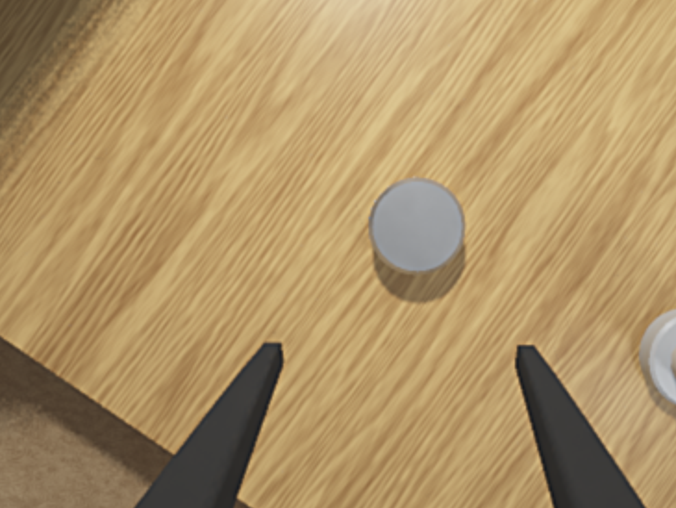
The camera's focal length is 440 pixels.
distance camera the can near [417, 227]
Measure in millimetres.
375 millimetres

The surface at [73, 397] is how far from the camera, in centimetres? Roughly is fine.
78 centimetres

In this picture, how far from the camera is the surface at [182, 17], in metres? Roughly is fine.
0.42 metres

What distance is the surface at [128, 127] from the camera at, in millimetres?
433 millimetres

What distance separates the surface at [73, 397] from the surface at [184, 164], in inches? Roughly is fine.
20 inches

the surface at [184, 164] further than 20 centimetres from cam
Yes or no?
yes

